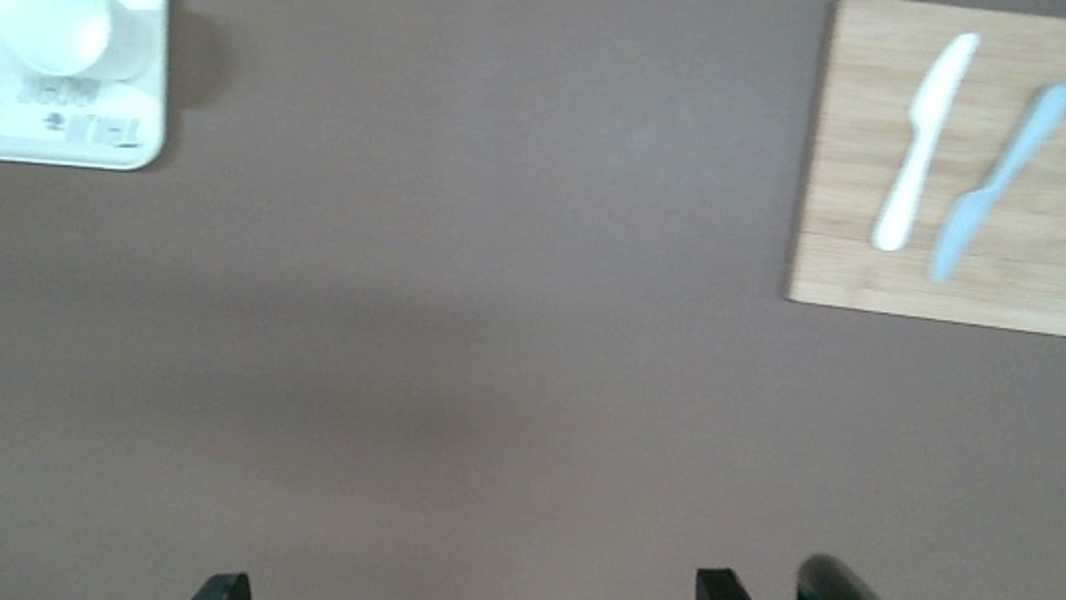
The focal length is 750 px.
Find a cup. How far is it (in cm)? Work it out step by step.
Position in the image: (72, 28)
Edges: (14, 1), (143, 65)
Apparent size = √((143 - 14)² + (65 - 1)²) = 144 px
Real size ≈ 10.9 cm
Depth = focal length × real size / apparent size = 750 × 10.9 / 144 = 56.8 cm
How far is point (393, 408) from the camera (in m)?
0.642
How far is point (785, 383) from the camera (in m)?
0.623
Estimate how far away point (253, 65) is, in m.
0.608
